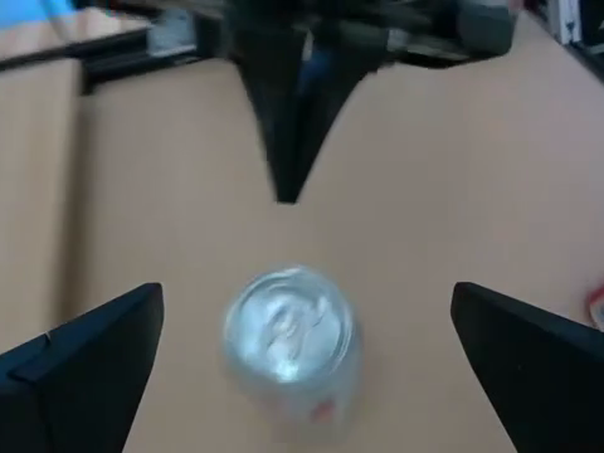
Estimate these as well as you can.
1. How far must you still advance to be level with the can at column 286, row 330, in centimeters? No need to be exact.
about 9 cm
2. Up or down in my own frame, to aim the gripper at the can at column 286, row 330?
down
